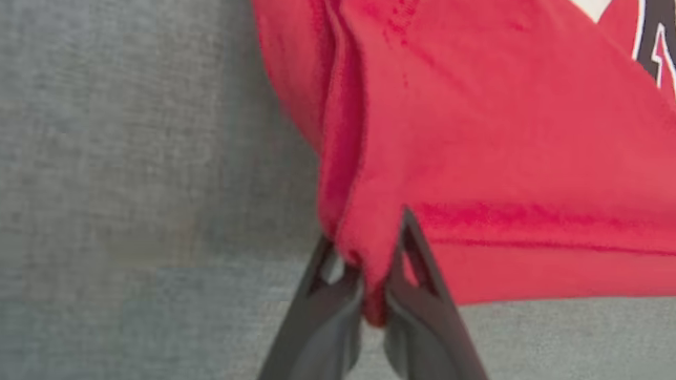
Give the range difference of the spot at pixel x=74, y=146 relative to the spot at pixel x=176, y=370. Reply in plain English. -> Estimated -0.021m.
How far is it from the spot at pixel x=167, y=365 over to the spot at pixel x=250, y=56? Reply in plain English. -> 0.077m
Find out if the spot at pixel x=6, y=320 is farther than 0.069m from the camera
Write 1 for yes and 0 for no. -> 1
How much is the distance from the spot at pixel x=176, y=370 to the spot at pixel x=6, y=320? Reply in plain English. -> Around 0.039m.
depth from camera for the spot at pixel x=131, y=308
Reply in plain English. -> Looks like 0.118m.
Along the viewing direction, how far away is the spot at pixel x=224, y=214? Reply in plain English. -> The camera is 0.125m from the spot at pixel x=224, y=214.
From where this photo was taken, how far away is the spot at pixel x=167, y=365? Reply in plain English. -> About 0.126m from the camera.
